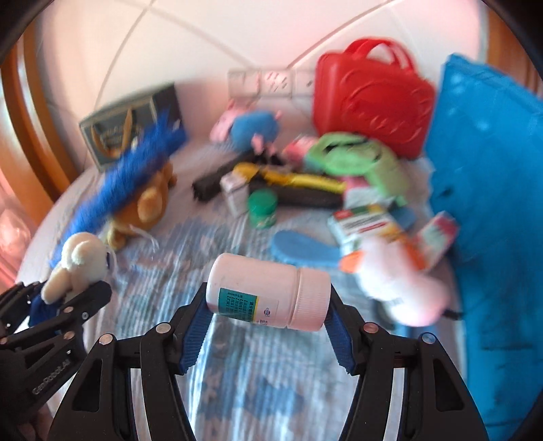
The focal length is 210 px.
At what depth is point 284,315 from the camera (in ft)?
0.290

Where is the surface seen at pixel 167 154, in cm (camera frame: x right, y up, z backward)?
(-13.7, 10.6, -25.2)

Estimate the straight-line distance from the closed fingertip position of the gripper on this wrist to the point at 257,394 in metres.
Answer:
0.144

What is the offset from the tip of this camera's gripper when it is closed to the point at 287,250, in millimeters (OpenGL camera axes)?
(27, 11, -152)

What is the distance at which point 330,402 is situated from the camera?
161mm

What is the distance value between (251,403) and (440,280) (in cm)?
31.0

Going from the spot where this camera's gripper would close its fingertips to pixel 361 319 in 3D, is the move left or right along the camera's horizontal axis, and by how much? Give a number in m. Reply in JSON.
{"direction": "right", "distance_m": 0.041}

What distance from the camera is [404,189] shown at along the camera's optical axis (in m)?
0.296

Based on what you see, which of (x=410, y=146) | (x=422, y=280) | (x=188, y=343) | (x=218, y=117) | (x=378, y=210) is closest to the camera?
(x=188, y=343)

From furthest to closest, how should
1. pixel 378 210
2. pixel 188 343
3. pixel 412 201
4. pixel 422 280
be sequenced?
pixel 412 201
pixel 378 210
pixel 422 280
pixel 188 343

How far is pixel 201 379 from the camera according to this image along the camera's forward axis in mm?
183

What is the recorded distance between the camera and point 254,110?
0.501m

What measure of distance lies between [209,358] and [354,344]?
19.4 centimetres

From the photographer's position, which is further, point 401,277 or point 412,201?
point 412,201

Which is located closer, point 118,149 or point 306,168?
point 306,168

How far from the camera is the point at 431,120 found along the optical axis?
1.075 feet

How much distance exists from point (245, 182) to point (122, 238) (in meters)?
0.227

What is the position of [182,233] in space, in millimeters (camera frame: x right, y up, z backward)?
(-134, -4, -315)

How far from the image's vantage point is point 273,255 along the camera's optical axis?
286 mm

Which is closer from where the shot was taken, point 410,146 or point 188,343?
point 188,343

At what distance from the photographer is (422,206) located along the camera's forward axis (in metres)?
0.326

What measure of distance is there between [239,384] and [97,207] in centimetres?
29.1

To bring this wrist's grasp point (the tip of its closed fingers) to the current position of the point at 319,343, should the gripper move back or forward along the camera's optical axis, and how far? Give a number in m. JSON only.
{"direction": "forward", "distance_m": 0.079}

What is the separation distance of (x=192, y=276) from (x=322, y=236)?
19.4cm

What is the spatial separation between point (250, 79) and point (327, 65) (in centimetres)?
20.9

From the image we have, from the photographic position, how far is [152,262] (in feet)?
0.924

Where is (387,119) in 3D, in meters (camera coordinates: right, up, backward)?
(0.267, 0.248, -0.360)
